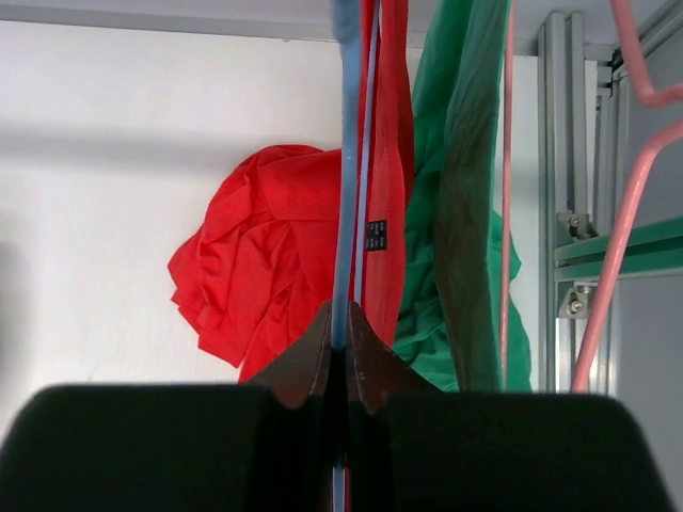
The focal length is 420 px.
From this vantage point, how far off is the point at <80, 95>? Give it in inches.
22 inches
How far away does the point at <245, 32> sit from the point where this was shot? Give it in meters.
0.56 meters
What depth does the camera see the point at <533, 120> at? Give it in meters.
0.53 meters
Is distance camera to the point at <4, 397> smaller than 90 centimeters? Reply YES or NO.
YES
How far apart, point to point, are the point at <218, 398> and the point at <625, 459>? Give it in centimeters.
3 centimeters
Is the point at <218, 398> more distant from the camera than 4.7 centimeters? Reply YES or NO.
NO
